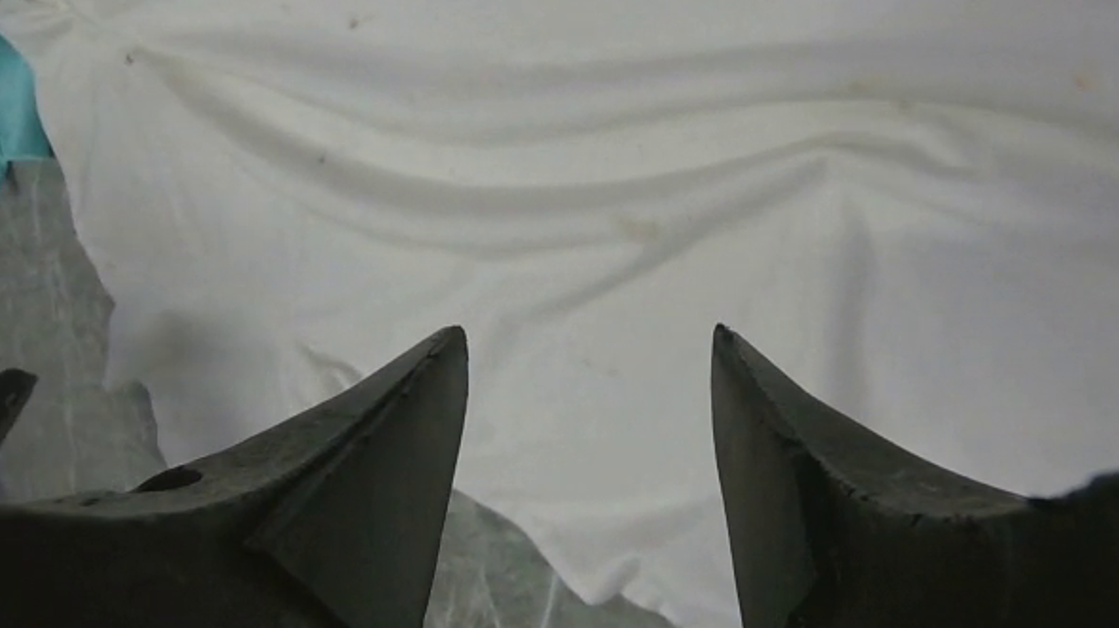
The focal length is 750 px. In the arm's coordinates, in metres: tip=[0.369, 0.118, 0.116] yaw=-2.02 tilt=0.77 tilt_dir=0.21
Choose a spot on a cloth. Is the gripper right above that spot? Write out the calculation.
Cloth: pixel (587, 84)
Going straight down, the gripper lands at: (768, 230)
Error right in the image ≈ -0.066 m
Error up in the image ≈ 0.043 m
Image right, in the arm's axes = (cos(yaw), sin(yaw)) = (cos(-2.02), sin(-2.02)) = (-0.434, -0.901)
Image up, in the arm's axes = (-sin(yaw), cos(yaw)) = (0.901, -0.434)
Move = error right × image right + error up × image up = -0.066 × (-0.434, -0.901) + 0.043 × (0.901, -0.434) = (0.067, 0.041) m
New position = tip + move = (0.369, 0.118) + (0.067, 0.041) = (0.436, 0.159) m
Length of the move = √(0.067² + 0.041²) = 0.079 m
Lined up (within 0.02 m)? 0.079 ≥ 0.02, so no
